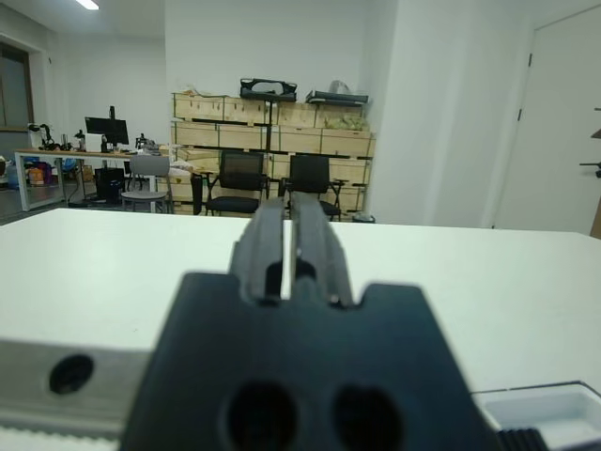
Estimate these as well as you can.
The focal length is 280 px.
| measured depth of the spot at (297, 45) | 322 centimeters |
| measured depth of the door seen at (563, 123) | 235 centimeters |
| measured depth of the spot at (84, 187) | 371 centimeters |
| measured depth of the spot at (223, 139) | 319 centimeters |
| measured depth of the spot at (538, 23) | 254 centimeters |
